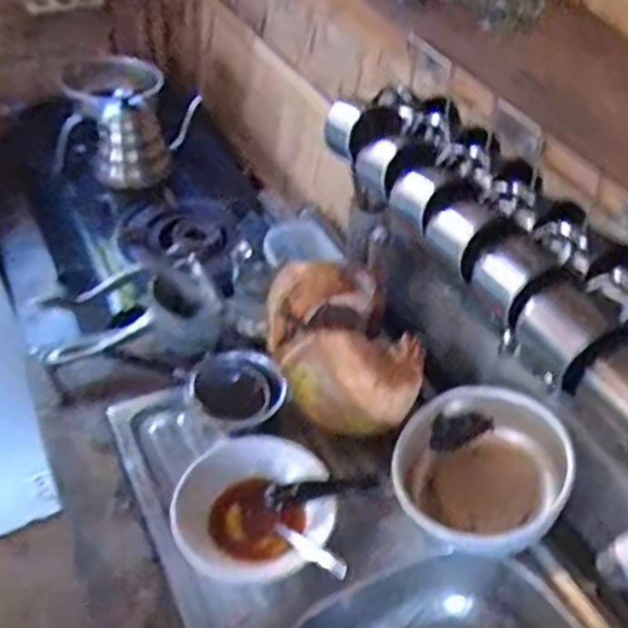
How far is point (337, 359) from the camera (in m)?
0.761
